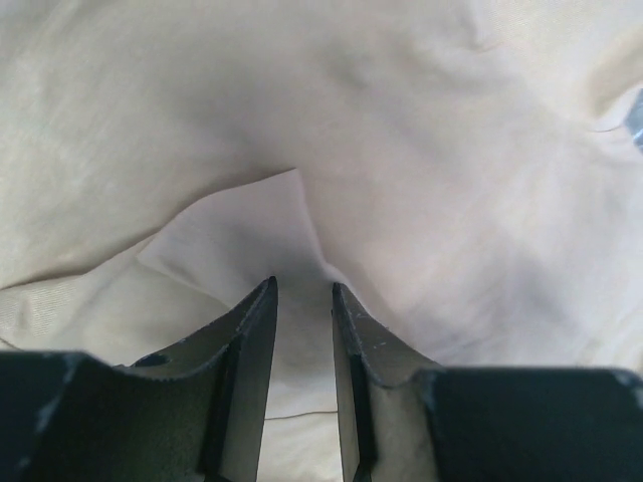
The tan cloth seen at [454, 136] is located 102 mm from the end effector's fingertips.
